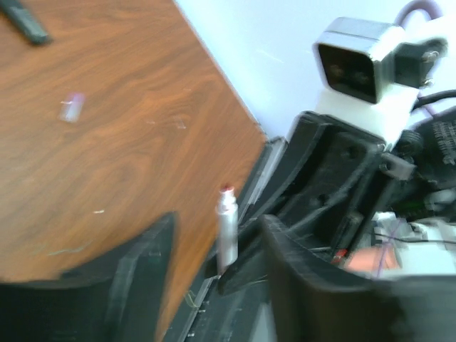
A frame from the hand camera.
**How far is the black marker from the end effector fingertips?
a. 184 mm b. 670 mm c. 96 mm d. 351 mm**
d

